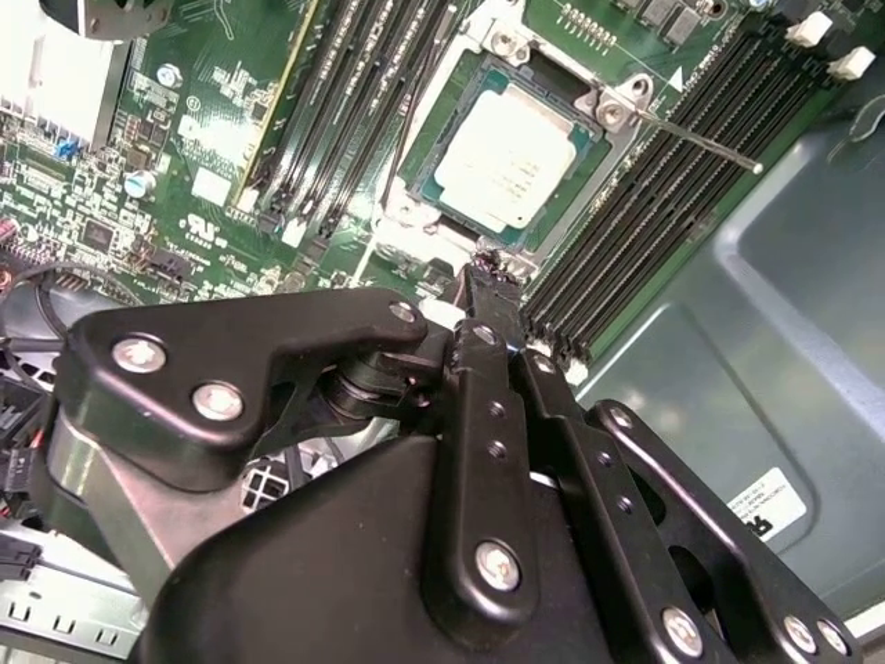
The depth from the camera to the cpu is 20.1 cm.
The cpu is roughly 4.3 cm across.
